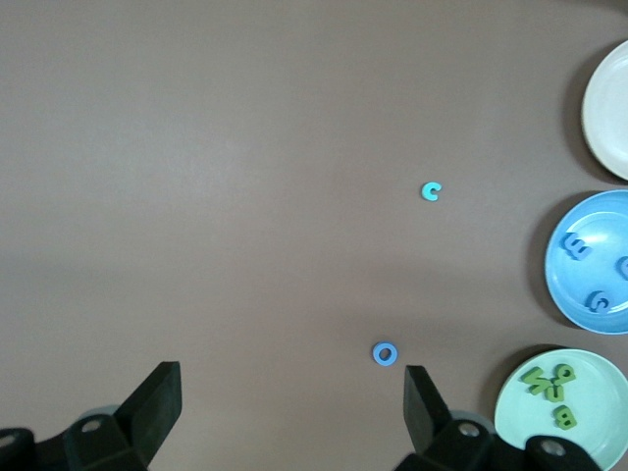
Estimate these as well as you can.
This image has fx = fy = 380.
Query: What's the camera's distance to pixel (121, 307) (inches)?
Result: 20.6 inches
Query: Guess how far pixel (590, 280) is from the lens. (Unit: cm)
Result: 53.0 centimeters
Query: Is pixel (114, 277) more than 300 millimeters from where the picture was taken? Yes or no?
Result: Yes
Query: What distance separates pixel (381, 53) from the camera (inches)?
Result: 19.9 inches
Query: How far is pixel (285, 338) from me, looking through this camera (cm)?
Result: 53.2 centimeters
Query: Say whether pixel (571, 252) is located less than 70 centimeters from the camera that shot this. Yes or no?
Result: Yes
